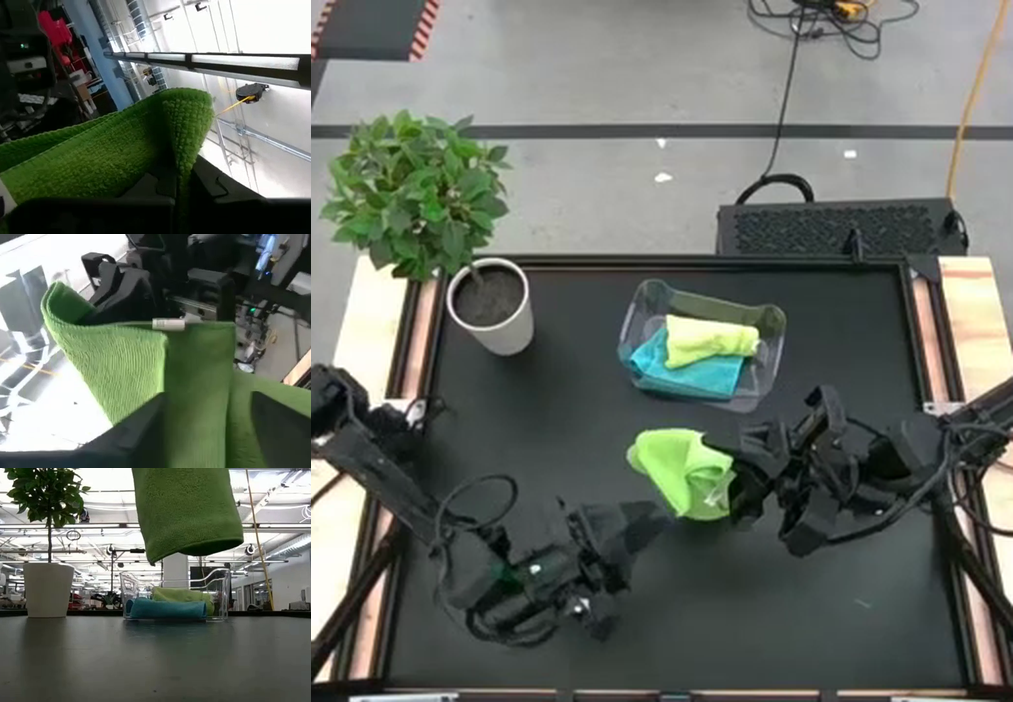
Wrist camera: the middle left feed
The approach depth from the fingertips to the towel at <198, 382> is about 1.7 cm.
